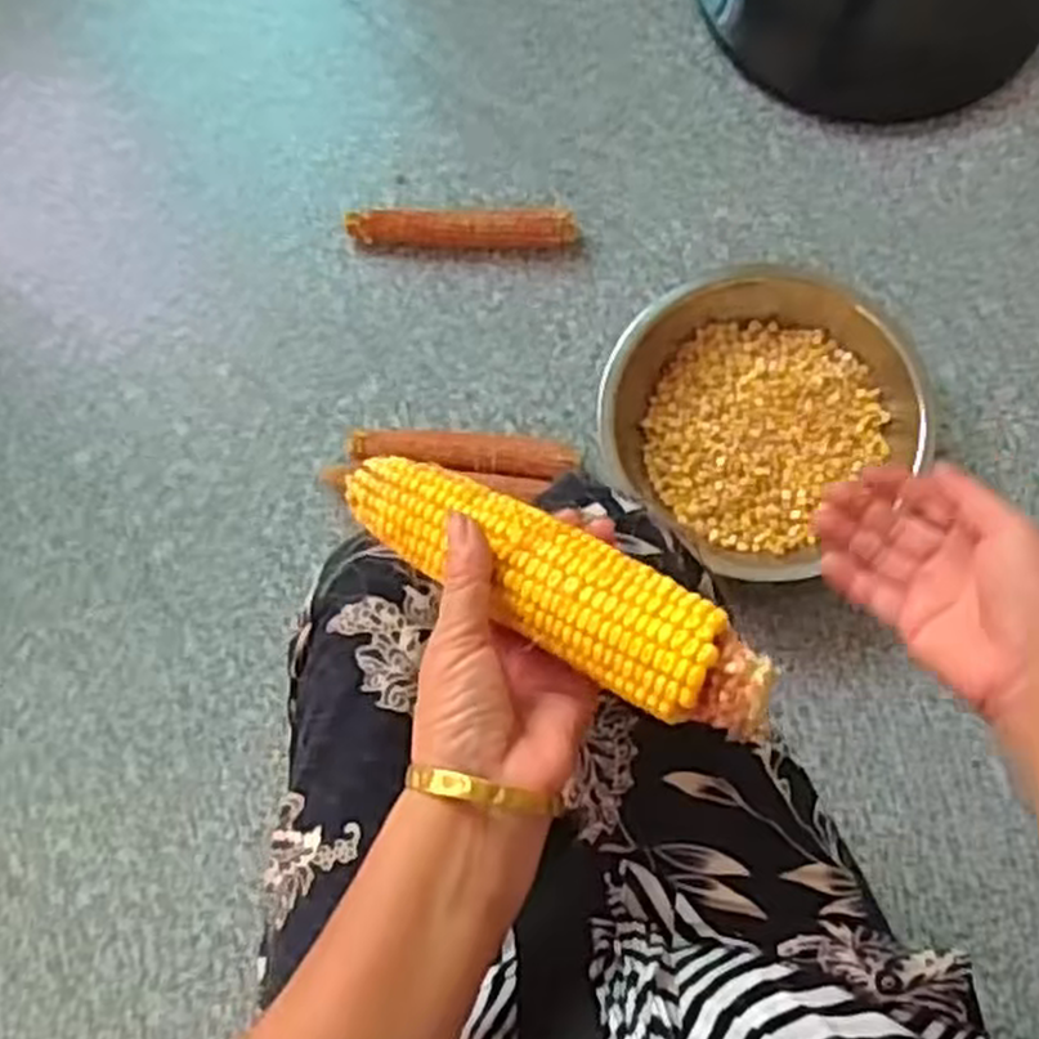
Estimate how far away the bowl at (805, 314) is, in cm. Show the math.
Edges: (604, 366), (820, 574)
Actual size: about 26.8 cm
Size in the image = sqrt((820 - 604)^2 + (574 - 366)^2) = 300 px
Focal length: about 1020 px
Depth = focal length * actual size / size in the image = 1020 * 26.8 / 300 = 91.1 cm
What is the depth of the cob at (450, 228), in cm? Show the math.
Edges: (345, 231), (581, 231)
Actual size: about 22.9 cm
Size in the image = 581 - 345 = 236 px
Depth = focal length * actual size / size in the image = 1020 * 22.9 / 236 = 99.0 cm
